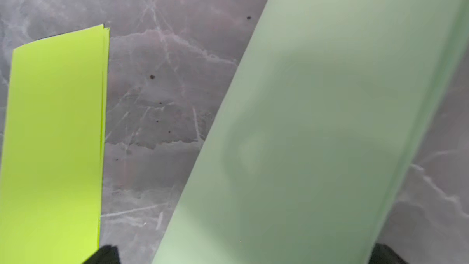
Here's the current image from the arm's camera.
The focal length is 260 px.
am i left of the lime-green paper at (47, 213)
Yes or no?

No

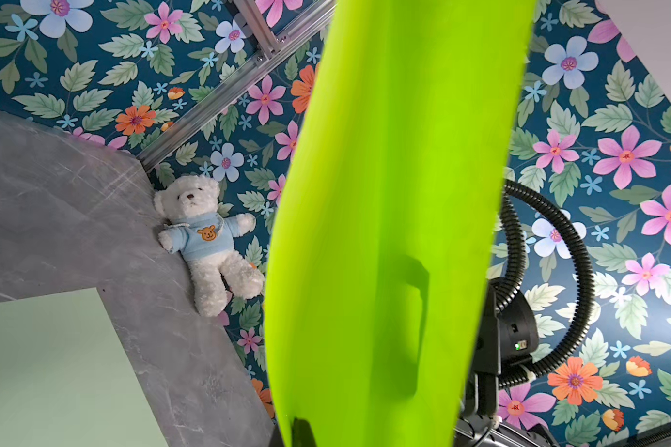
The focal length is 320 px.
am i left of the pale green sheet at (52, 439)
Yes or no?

No

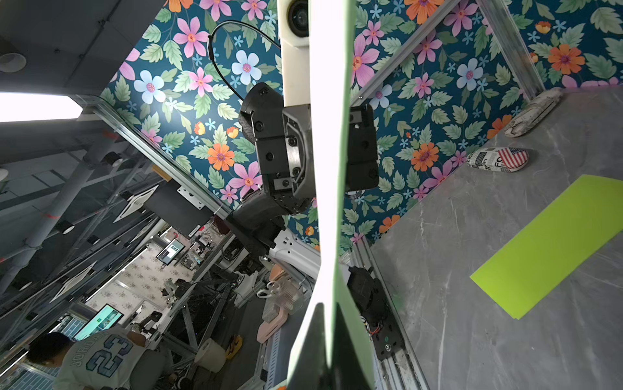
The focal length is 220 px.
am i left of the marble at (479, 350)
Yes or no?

Yes

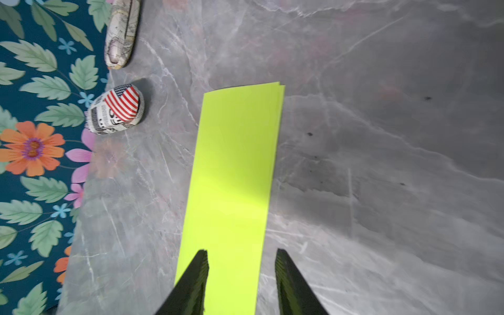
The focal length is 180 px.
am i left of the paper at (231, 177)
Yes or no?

No

